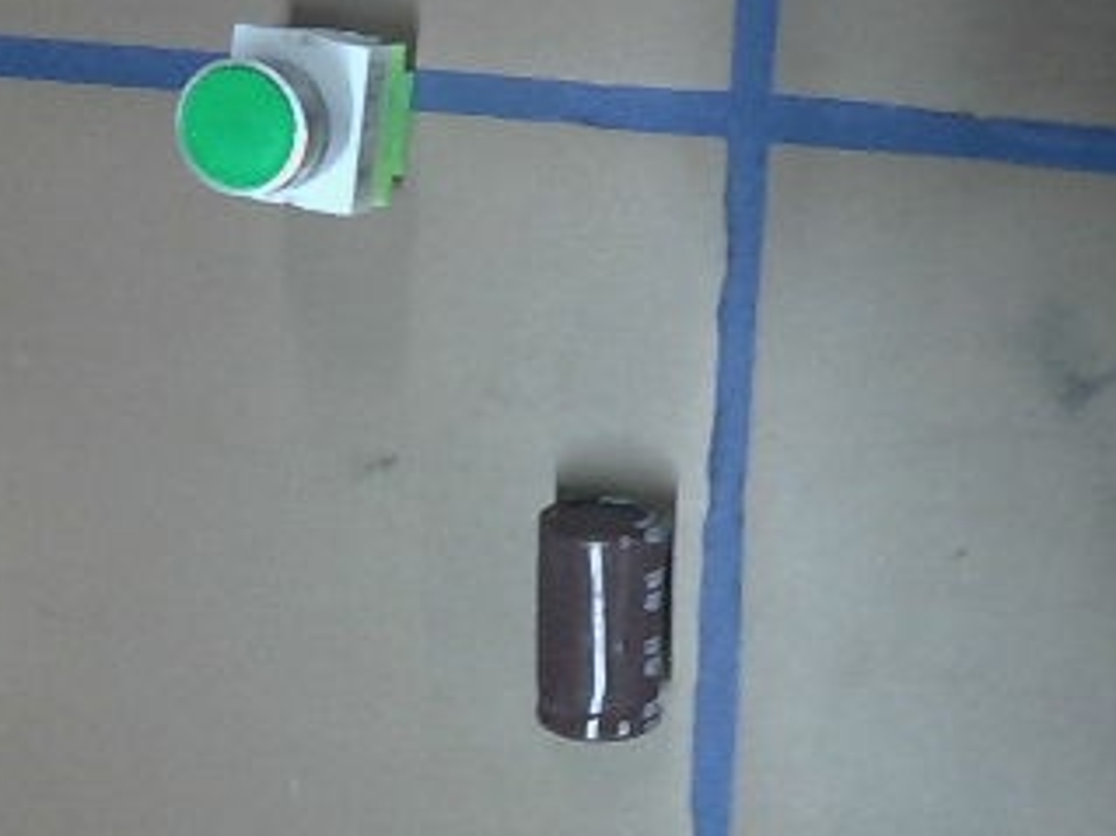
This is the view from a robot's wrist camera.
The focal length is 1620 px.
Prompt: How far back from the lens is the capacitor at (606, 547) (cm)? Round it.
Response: Its depth is about 37 centimeters.

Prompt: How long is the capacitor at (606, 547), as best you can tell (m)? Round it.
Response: About 0.06 meters, I think.

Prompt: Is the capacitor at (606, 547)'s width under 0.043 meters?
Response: Yep

